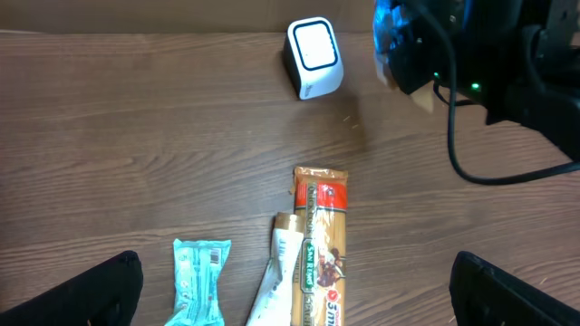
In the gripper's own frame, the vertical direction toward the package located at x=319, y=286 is down.
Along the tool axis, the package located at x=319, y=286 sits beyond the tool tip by 0.249m.
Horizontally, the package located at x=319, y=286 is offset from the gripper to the right.
